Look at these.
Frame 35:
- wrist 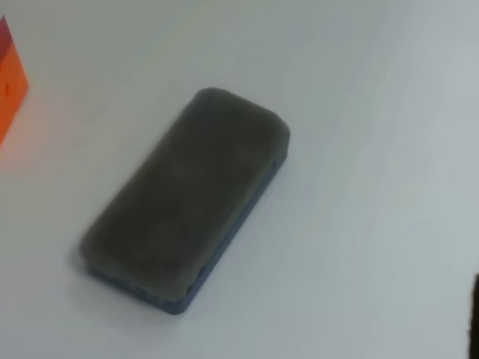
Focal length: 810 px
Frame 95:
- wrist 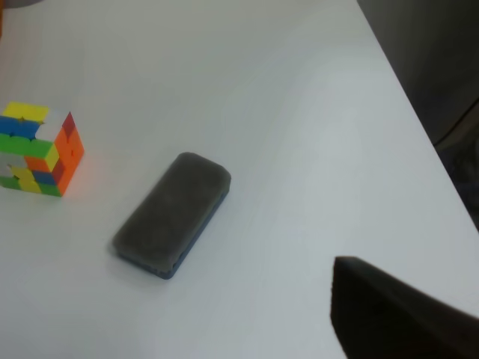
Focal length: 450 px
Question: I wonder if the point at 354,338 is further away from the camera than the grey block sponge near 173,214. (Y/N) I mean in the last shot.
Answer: N

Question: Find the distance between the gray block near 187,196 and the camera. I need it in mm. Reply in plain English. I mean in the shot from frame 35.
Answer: Around 383 mm.

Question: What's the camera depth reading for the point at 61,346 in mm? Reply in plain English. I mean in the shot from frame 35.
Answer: That's 369 mm.

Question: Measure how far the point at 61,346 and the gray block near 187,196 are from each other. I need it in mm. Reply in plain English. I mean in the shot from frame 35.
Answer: Straight line: 84 mm.

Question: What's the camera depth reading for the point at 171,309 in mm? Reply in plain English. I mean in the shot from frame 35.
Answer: It's roughly 364 mm from the lens.

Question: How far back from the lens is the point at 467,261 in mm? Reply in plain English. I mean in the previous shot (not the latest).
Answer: About 392 mm from the camera.

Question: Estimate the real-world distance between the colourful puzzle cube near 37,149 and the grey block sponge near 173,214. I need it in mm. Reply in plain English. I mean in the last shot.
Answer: About 109 mm apart.

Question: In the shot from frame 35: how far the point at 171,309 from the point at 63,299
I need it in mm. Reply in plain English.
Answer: Roughly 52 mm.

